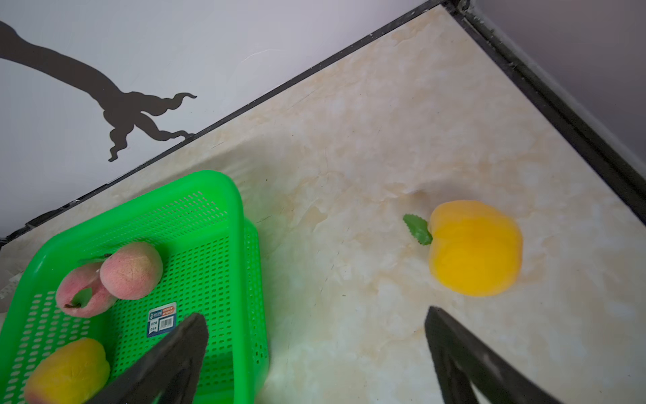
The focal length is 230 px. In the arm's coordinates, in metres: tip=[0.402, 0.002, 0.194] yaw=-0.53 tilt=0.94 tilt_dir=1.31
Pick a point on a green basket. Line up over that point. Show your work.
Green basket: pixel (187, 217)
Where the gripper would land: (372, 315)
Error right in the image ≈ -0.242 m
Error up in the image ≈ 0.113 m
Image right, in the arm's axes = (cos(yaw), sin(yaw)) = (cos(-0.53), sin(-0.53)) = (0.863, -0.506)
Image up, in the arm's axes = (-sin(yaw), cos(yaw)) = (0.506, 0.863)
Move = error right × image right + error up × image up = -0.242 × (0.863, -0.506) + 0.113 × (0.506, 0.863) = (-0.152, 0.220) m
Goal = tip + move = (0.402, 0.002) + (-0.152, 0.220) = (0.250, 0.222) m
Distance to move = √((-0.152)² + 0.220²) = 0.267 m
Already lined up (within 0.02 m)? 0.267 ≥ 0.02, so no
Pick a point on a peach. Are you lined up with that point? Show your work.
Peach: pixel (131, 271)
Where the gripper would land: (372, 315)
Error right in the image ≈ -0.315 m
Error up in the image ≈ 0.046 m
Image right, in the arm's axes = (cos(yaw), sin(yaw)) = (cos(-0.53), sin(-0.53)) = (0.863, -0.506)
Image up, in the arm's axes = (-sin(yaw), cos(yaw)) = (0.506, 0.863)
Move = error right × image right + error up × image up = -0.315 × (0.863, -0.506) + 0.046 × (0.506, 0.863) = (-0.249, 0.199) m
Goal = tip + move = (0.402, 0.002) + (-0.249, 0.199) = (0.153, 0.201) m
Distance to move = √((-0.249)² + 0.199²) = 0.319 m
Lined up (within 0.02 m)? 0.319 ≥ 0.02, so no
